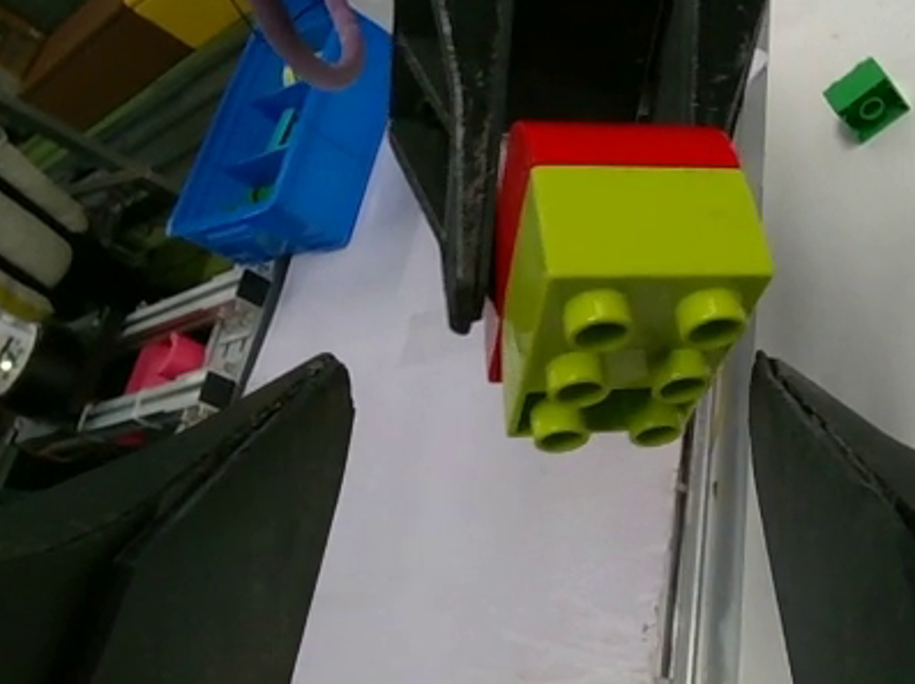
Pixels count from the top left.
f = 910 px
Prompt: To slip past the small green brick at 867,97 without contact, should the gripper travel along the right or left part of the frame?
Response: left

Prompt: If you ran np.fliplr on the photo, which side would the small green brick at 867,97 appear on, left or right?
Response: left

